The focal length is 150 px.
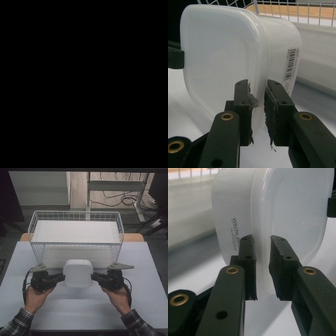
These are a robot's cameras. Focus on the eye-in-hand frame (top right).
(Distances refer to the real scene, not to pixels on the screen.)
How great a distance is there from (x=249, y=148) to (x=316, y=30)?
272 millimetres

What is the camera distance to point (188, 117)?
0.278 meters

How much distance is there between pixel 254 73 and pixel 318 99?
0.166 meters

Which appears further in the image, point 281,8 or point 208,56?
point 281,8

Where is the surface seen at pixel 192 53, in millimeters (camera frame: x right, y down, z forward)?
(-70, -36, 177)

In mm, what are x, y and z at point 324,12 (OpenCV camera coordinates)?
(188, -187, 405)

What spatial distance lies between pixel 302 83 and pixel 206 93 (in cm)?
16.0

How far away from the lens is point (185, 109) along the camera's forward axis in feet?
0.959

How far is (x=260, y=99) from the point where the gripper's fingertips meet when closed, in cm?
0.8

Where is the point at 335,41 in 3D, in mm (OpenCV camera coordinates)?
(155, -79, 289)

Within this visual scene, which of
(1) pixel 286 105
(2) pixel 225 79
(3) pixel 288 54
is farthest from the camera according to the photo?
(2) pixel 225 79

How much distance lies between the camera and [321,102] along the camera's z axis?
0.757 feet

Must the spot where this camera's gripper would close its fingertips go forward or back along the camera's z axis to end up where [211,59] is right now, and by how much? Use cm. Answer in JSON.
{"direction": "forward", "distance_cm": 4.9}

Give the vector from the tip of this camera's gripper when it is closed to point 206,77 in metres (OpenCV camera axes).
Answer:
(-0.056, -0.013, 0.063)

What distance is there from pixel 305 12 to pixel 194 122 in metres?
0.391

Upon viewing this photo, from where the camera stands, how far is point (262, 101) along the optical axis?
0.122 metres

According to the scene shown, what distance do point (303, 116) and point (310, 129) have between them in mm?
11

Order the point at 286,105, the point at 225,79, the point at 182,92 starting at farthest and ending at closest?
1. the point at 182,92
2. the point at 225,79
3. the point at 286,105

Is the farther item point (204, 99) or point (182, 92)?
point (182, 92)

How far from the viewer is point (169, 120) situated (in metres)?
0.285

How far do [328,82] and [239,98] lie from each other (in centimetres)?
19.1

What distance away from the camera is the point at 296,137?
0.228ft

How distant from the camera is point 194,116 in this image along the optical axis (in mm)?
275

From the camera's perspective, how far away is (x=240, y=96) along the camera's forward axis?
0.085 meters

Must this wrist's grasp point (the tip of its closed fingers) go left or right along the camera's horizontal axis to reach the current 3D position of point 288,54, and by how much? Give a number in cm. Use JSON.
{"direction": "right", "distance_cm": 2.9}

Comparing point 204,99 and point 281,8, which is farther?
point 281,8

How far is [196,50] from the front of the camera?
17.2cm
